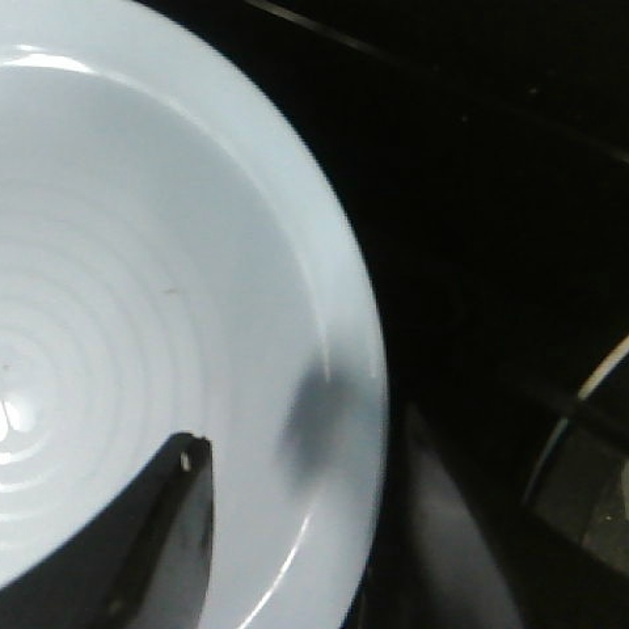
**Aligning with the plate at pixel [74, 262]. Lateral correction? Vertical correction?
1) 2.1 inches to the left / 1.1 inches up
2) 2.1 inches to the right / 1.1 inches down
3) 2.1 inches to the left / 1.1 inches down
4) 2.1 inches to the right / 1.1 inches up**
1

**Can you tell how far the plate at pixel [74, 262] is from the camera?
1) 8.5 inches
2) 5.7 inches
3) 3.9 inches**
2

